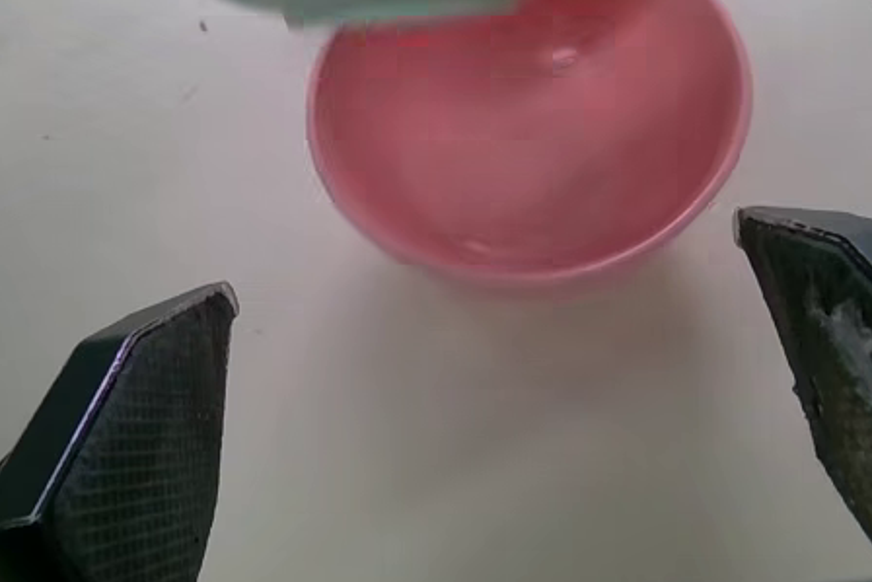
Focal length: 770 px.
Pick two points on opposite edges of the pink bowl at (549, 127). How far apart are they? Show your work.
Actual span ≈ 11.8 cm
Opposite edges: (333, 200), (745, 62)
Span in pixels = √((745 − 333)² + (200 − 62)²) = 434 px
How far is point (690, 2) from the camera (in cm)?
22.7
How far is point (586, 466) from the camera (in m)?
0.208
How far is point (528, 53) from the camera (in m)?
0.266
